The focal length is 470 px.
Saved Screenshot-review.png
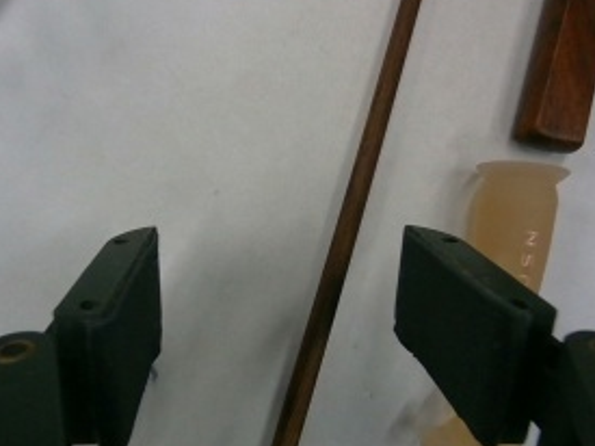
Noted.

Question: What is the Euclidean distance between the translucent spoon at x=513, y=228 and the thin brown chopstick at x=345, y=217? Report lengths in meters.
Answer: 0.041 metres

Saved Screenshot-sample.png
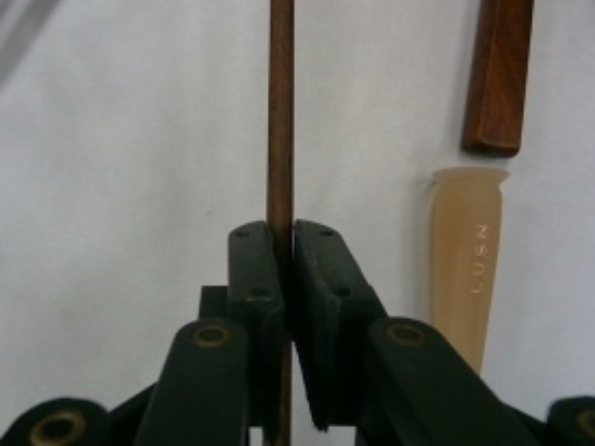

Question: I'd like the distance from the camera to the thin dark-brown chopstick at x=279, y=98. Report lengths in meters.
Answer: 0.094 metres

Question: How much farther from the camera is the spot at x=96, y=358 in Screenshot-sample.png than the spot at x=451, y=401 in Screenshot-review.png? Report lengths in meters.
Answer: 0.048 metres

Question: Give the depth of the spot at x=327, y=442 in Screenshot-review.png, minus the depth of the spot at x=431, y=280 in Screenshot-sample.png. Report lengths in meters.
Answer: -0.023 metres

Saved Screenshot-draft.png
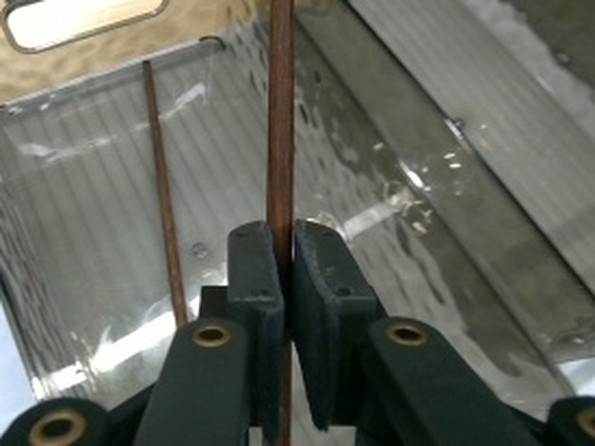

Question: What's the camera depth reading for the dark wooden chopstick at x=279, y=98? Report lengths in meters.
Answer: 0.094 metres

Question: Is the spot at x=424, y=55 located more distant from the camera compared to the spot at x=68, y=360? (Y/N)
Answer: Y

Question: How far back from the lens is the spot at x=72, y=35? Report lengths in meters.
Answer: 0.240 metres

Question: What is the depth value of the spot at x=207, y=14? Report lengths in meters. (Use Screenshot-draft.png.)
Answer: 0.276 metres

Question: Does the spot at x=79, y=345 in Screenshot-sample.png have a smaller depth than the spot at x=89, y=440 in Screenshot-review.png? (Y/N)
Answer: N

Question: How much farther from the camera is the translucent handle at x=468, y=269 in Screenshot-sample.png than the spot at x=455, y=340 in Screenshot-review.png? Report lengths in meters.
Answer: 0.057 metres

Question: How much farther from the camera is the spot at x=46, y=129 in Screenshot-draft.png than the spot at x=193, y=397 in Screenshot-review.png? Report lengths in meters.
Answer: 0.123 metres

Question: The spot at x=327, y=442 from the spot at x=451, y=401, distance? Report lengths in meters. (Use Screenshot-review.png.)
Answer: 0.055 metres

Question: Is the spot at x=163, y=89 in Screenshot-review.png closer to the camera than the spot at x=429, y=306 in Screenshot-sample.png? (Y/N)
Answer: Y

